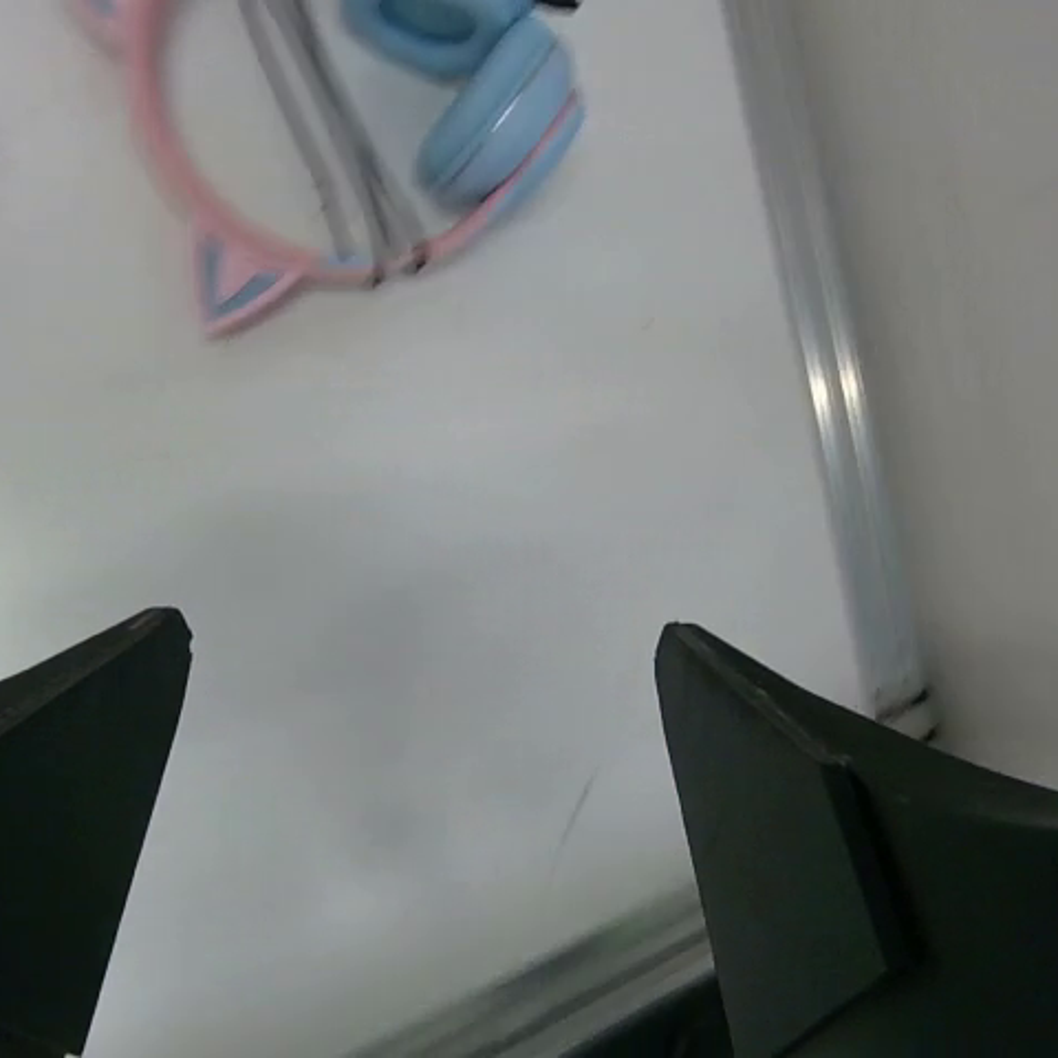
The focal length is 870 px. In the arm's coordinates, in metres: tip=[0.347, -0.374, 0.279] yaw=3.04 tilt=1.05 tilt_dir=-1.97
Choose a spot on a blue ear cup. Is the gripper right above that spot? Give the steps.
Blue ear cup: pixel (444, 38)
Going straight down, the gripper lands at: (178, 622)
Offset right in the image ≈ 0.107 m
Offset up in the image ≈ 0.279 m
Image right, in the arm's axes = (cos(yaw), sin(yaw)) = (cos(3.04), sin(3.04)) = (-0.995, 0.101)
Image up, in the arm's axes = (-sin(yaw), cos(yaw)) = (-0.101, -0.995)
Move = offset right × image right + offset up × image up = 0.107 × (-0.995, 0.101) + 0.279 × (-0.101, -0.995) = (-0.135, -0.267) m
New position = tip + move = (0.347, -0.374) + (-0.135, -0.267) = (0.212, -0.641) m
Distance to move = √((-0.135)² + (-0.267)²) = 0.299 m
Lined up (within 0.02 m)? 0.299 ≥ 0.02, so no
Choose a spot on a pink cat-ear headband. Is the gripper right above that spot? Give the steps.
Pink cat-ear headband: pixel (512, 122)
Going straight down, the gripper lands at: (178, 622)
Offset right in the image ≈ 0.121 m
Offset up in the image ≈ 0.218 m
Image right, in the arm's axes = (cos(yaw), sin(yaw)) = (cos(3.04), sin(3.04)) = (-0.995, 0.101)
Image up, in the arm's axes = (-sin(yaw), cos(yaw)) = (-0.101, -0.995)
Move = offset right × image right + offset up × image up = 0.121 × (-0.995, 0.101) + 0.218 × (-0.101, -0.995) = (-0.142, -0.205) m
New position = tip + move = (0.347, -0.374) + (-0.142, -0.205) = (0.205, -0.579) m
Distance to move = √((-0.142)² + (-0.205)²) = 0.249 m
Lined up (within 0.02 m)? 0.249 ≥ 0.02, so no
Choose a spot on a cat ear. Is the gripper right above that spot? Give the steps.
Cat ear: pixel (239, 287)
Going straight down, the gripper lands at: (178, 622)
Offset right in the image ≈ 0.022 m
Offset up in the image ≈ 0.153 m
Image right, in the arm's axes = (cos(yaw), sin(yaw)) = (cos(3.04), sin(3.04)) = (-0.995, 0.101)
Image up, in the arm's axes = (-sin(yaw), cos(yaw)) = (-0.101, -0.995)
Move = offset right × image right + offset up × image up = 0.022 × (-0.995, 0.101) + 0.153 × (-0.101, -0.995) = (-0.037, -0.150) m
New position = tip + move = (0.347, -0.374) + (-0.037, -0.150) = (0.310, -0.524) m
Distance to move = √((-0.037)² + (-0.150)²) = 0.154 m
Lined up (within 0.02 m)? 0.154 ≥ 0.02, so no
